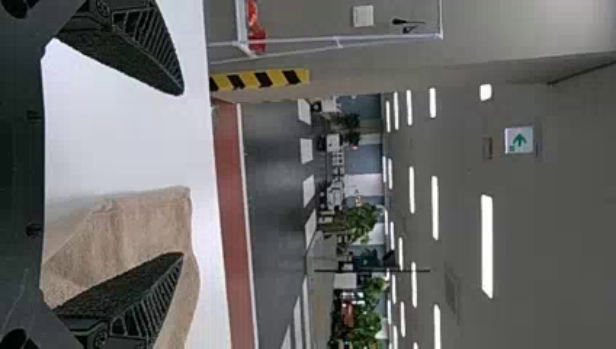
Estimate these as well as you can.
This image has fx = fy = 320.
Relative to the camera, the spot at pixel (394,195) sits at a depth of 872 centimetres.
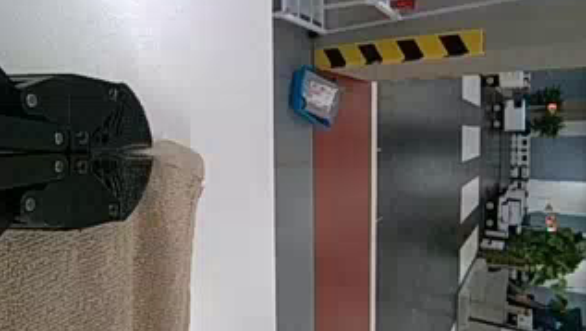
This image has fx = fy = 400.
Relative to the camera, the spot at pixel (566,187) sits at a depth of 1217 centimetres.
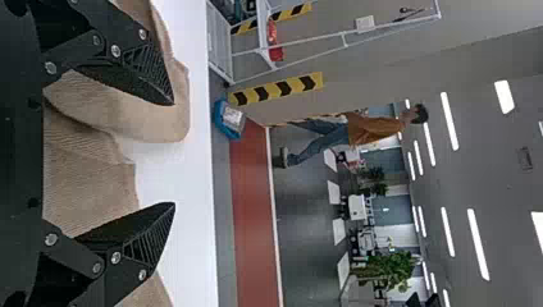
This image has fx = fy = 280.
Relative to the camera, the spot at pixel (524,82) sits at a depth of 292 centimetres.
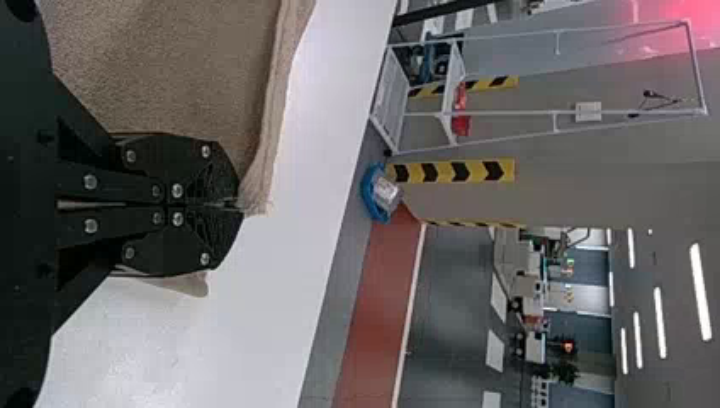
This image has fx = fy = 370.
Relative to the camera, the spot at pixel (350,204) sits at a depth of 206 centimetres.
